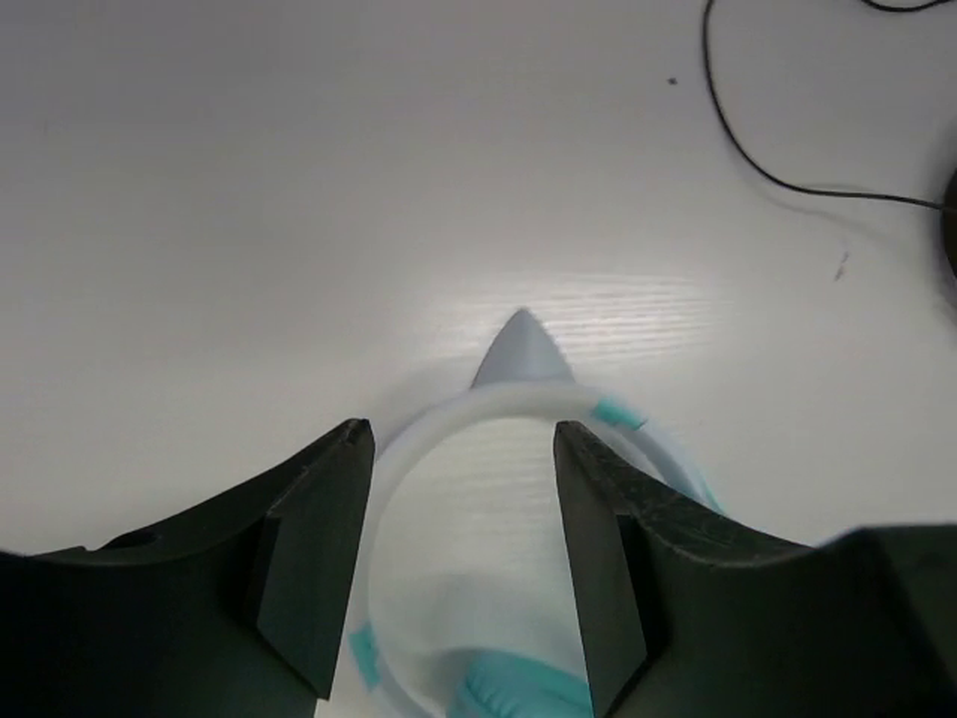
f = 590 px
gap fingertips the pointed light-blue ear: 15.3 centimeters
